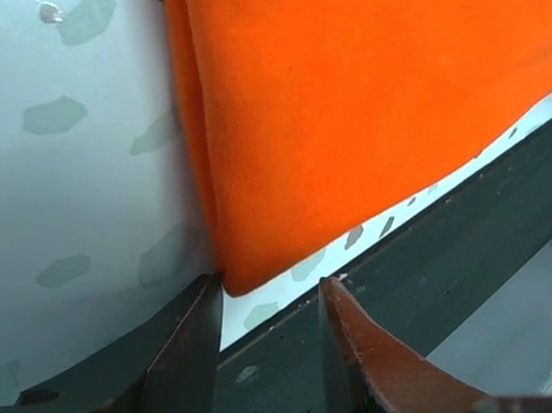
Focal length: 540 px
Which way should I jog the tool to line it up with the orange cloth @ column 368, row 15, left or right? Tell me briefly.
Confirmed: right.
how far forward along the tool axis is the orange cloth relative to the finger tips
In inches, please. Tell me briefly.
Something like 1.6 in.
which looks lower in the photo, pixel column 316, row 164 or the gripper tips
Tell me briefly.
In the photo, the gripper tips appear lower than pixel column 316, row 164.
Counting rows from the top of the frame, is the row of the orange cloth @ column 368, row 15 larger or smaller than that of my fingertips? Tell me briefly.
The row number is smaller for the orange cloth @ column 368, row 15.
